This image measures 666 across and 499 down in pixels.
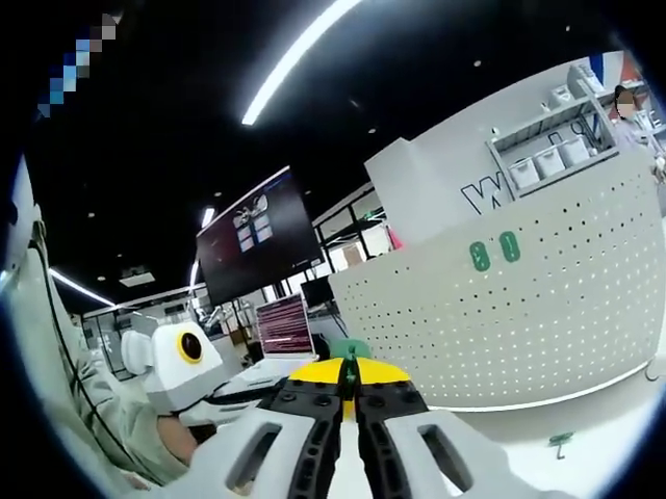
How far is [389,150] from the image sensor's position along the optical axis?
110.90 inches

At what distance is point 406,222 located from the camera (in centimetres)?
282.7

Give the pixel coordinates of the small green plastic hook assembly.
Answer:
(351, 350)

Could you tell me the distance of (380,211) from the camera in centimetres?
382.9

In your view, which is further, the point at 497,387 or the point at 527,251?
the point at 497,387

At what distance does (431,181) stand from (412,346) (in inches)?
103.66

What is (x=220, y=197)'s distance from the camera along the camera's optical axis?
270.0 cm

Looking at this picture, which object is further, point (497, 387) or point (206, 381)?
point (497, 387)

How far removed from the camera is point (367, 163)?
306.2 centimetres

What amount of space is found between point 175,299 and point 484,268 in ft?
20.137

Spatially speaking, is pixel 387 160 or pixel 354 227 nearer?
pixel 387 160

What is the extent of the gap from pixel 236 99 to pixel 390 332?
216.1cm

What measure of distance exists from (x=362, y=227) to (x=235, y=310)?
9.568 feet

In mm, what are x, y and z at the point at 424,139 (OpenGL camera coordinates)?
(1051, 1574, -2560)

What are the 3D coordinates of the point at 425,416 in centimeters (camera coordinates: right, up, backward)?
(2.4, -4.9, -5.1)

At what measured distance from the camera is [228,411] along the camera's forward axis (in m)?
0.097

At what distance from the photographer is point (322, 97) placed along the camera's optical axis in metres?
1.825

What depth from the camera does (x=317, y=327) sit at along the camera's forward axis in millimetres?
2671
